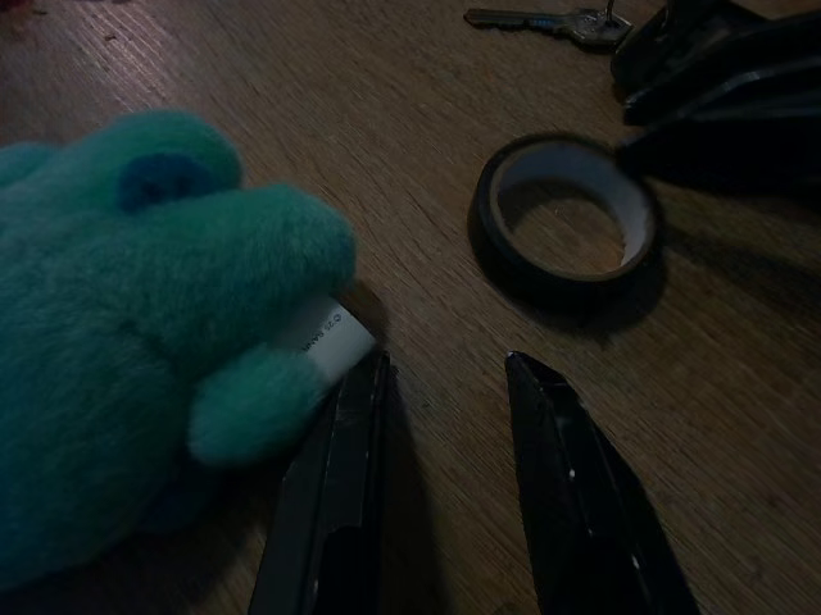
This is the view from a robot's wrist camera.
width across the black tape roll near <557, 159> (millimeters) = 46
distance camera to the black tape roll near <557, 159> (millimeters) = 140
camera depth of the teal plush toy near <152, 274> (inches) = 3.1
